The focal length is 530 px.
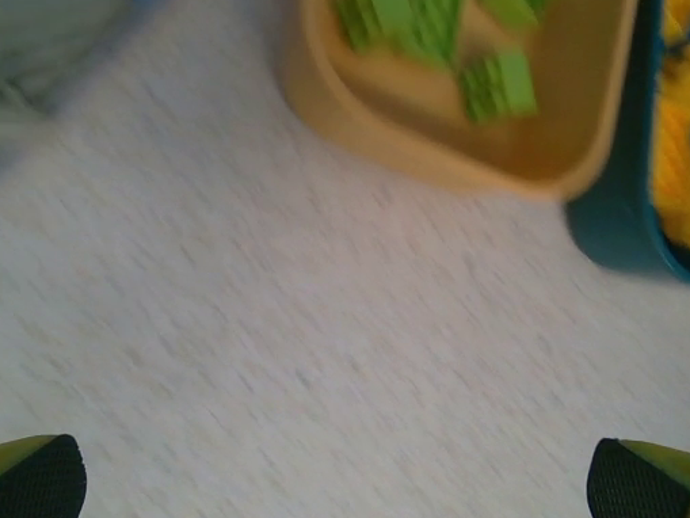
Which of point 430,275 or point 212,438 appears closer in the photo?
point 212,438

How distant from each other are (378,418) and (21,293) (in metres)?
0.176

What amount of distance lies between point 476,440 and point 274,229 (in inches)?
6.45

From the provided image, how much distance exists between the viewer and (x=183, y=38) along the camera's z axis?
0.795 ft

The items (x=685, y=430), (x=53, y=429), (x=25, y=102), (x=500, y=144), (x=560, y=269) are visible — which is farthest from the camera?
(x=685, y=430)

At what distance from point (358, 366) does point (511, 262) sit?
11.5 cm

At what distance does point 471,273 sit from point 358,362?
8.5cm

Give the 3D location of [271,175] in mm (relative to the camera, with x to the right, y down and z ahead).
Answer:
(-36, -40, 256)

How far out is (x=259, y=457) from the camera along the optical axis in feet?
0.803

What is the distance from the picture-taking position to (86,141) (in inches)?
8.75

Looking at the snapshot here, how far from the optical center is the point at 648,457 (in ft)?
0.263

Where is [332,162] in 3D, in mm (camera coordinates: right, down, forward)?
(-6, -49, 270)

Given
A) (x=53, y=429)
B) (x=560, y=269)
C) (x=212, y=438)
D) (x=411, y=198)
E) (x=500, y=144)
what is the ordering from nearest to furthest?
(x=53, y=429) < (x=212, y=438) < (x=411, y=198) < (x=500, y=144) < (x=560, y=269)

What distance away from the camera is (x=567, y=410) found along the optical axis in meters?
0.326

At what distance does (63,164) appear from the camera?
0.218 m

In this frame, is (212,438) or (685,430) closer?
(212,438)

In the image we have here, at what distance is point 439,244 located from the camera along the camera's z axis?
294mm

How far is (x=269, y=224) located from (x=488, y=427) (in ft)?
0.558

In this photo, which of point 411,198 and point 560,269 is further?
point 560,269

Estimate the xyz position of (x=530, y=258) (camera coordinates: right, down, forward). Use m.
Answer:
(0.112, 0.000, 0.321)

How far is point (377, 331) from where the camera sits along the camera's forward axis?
275 millimetres

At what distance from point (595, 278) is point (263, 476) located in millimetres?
240

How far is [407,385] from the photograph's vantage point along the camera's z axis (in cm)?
28.0
